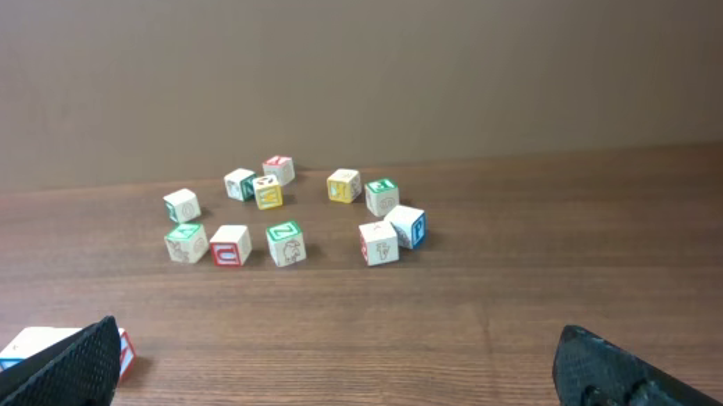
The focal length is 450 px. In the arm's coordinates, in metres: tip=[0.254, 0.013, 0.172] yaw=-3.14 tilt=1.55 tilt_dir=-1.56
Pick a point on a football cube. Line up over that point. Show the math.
Football cube: pixel (405, 217)
Going straight down, the gripper lands: below the picture
Offset right in the picture: about 0.046 m
Offset up in the picture: about 0.313 m
Picture right, in the arm's axes = (cos(yaw), sin(yaw)) = (cos(-3.14), sin(-3.14)) = (-1.000, -0.002)
Picture up, in the arm's axes = (-sin(yaw), cos(yaw)) = (0.002, -1.000)
Move = offset right * picture right + offset up * picture up = 0.046 * (-1.000, -0.002) + 0.313 * (0.002, -1.000) = (-0.045, -0.313) m
Target = tip + move = (0.254, 0.013) + (-0.045, -0.313) = (0.209, -0.300) m
Distance to move = sqrt((-0.045)^2 + (-0.313)^2) = 0.316 m
Already lined up (within 0.02 m)? 0.316 >= 0.02, so no
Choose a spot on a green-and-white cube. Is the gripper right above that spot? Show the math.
Green-and-white cube: pixel (284, 232)
Going straight down, the gripper lands: below the picture
Offset right in the picture: about -0.072 m
Offset up in the picture: about 0.305 m
Picture right, in the arm's axes = (cos(yaw), sin(yaw)) = (cos(-3.14), sin(-3.14)) = (-1.000, -0.002)
Picture up, in the arm's axes = (-sin(yaw), cos(yaw)) = (0.002, -1.000)
Move = offset right * picture right + offset up * picture up = -0.072 * (-1.000, -0.002) + 0.305 * (0.002, -1.000) = (0.073, -0.305) m
Target = tip + move = (0.254, 0.013) + (0.073, -0.305) = (0.327, -0.292) m
Distance to move = sqrt(0.073^2 + (-0.305)^2) = 0.314 m
Lined up (within 0.02 m)? 0.314 >= 0.02, so no
